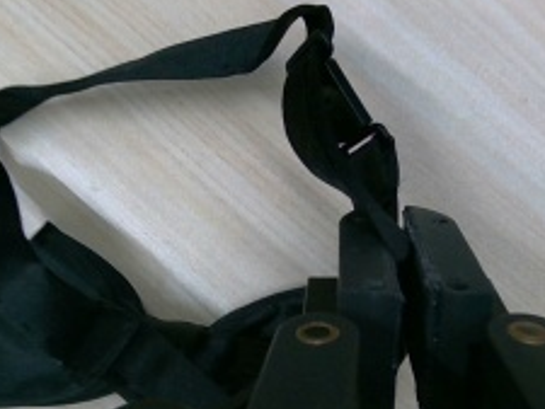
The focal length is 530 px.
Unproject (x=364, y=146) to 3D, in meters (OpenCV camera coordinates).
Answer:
(0.019, -0.012, 0.108)

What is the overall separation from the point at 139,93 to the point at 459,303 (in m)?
0.114

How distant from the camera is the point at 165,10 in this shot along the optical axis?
158mm

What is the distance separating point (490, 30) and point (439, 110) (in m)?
0.028

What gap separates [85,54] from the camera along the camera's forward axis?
160mm

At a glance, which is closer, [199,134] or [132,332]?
[132,332]

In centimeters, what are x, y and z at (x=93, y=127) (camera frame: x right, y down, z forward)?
(-5.0, -2.2, 15.7)

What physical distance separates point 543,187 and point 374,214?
65 millimetres

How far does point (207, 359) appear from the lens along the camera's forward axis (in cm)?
12.2

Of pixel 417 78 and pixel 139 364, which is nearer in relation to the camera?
pixel 139 364

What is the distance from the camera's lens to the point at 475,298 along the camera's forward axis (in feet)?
0.243

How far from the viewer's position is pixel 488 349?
6.9 cm

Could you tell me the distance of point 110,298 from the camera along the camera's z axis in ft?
0.435

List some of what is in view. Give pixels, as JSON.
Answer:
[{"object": "black bow tie", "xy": [44, 332]}]

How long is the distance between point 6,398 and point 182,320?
0.146ft

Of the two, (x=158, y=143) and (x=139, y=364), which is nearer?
(x=139, y=364)

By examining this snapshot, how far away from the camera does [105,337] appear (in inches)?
4.90

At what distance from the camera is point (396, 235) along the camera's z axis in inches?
3.72
